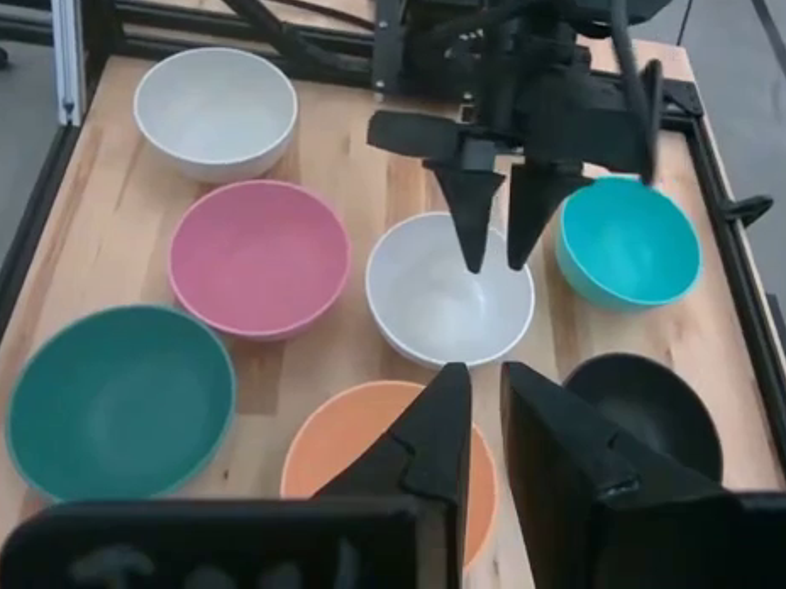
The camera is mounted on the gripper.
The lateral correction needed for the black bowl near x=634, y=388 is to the right.
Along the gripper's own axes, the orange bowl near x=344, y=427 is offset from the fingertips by 7.7 cm left, 19.3 cm down and 26.2 cm forward.
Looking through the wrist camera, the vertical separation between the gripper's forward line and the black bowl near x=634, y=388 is 20.7 cm down.
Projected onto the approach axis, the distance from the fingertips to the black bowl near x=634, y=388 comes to 34.2 cm.
